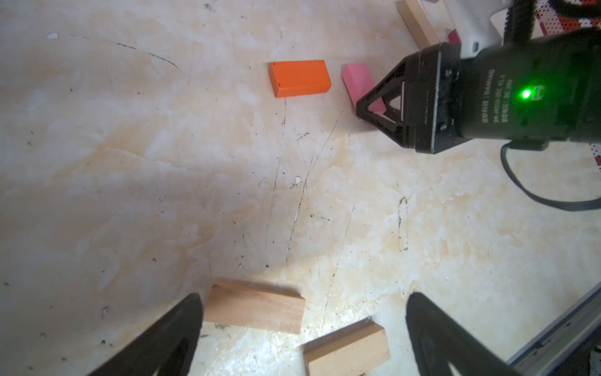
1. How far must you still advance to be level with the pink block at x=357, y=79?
19.9 cm
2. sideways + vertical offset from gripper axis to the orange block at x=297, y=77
left 0.6 cm, up 8.3 cm
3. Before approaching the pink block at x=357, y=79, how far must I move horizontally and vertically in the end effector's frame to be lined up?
right 6.1 cm, up 8.1 cm
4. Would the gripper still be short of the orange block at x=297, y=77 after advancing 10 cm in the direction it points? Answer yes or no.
yes
